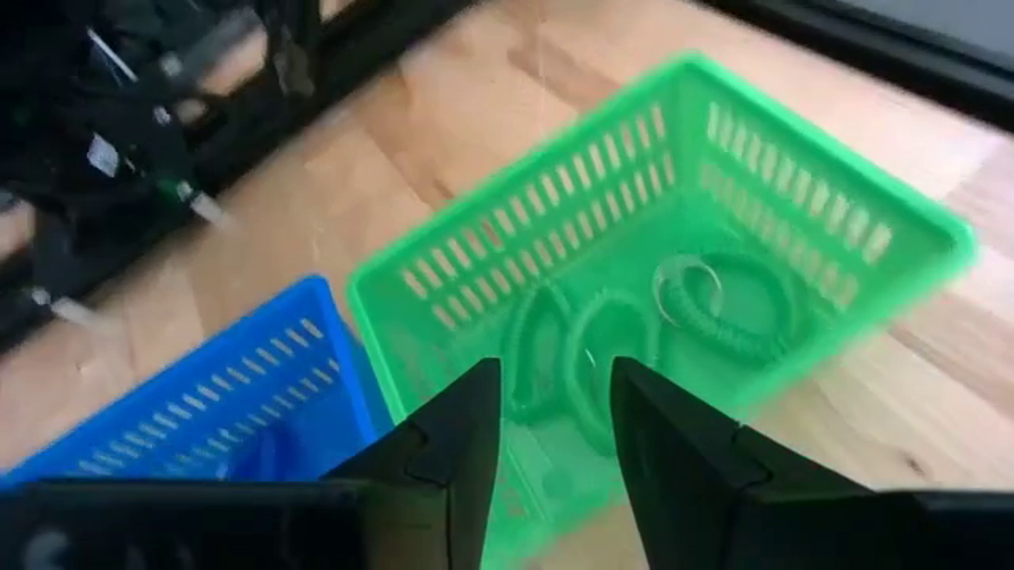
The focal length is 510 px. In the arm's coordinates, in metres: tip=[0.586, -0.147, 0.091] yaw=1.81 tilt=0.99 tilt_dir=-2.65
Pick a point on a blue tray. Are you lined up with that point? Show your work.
Blue tray: pixel (262, 410)
Going straight down, the gripper lands at: (630, 475)
Offset right in the picture: about -0.148 m
Offset up in the picture: about 0.033 m
Picture right, in the arm's axes = (cos(yaw), sin(yaw)) = (cos(1.81), sin(1.81)) = (-0.237, 0.972)
Picture up, in the arm's axes = (-sin(yaw), cos(yaw)) = (-0.972, -0.237)
Move = offset right * picture right + offset up * picture up = -0.148 * (-0.237, 0.972) + 0.033 * (-0.972, -0.237) = (0.003, -0.152) m
New position = tip + move = (0.586, -0.147) + (0.003, -0.152) = (0.589, -0.299) m
Length of the move = sqrt(0.003^2 + (-0.152)^2) = 0.152 m
Lined up (within 0.02 m)? 0.152 >= 0.02, so no
